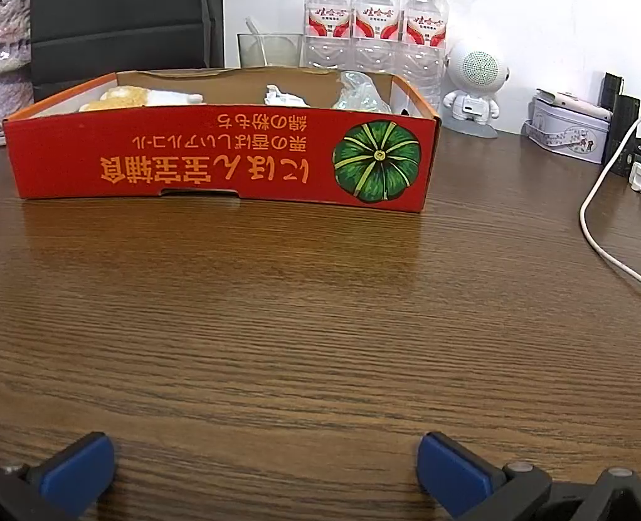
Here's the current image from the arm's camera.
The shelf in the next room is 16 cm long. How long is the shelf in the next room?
The shelf is 16 cm long.
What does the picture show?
A brown wood-grain table holds an open red cardboard box, with clear bottles, a drinking glass and a white astronaut-like figure behind it, and blue-padded gripper fingers in the foreground.
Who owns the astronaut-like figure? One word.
Unknown
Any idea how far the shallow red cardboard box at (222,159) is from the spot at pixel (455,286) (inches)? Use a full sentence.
Measured in 3D, the distance from the shallow red cardboard box at (222,159) to the spot at pixel (455,286) is 6.9 inches.
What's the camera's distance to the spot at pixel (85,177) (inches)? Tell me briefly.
The depth of the spot at pixel (85,177) is 12.6 inches.
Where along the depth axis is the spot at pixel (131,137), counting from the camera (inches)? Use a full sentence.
The camera's distance to the spot at pixel (131,137) comes out to 11.9 inches.
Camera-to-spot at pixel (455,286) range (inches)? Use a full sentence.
The camera's distance to the spot at pixel (455,286) comes out to 9.9 inches.
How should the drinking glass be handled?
Grip it gently and keep it upright so it doesn't tip or break.
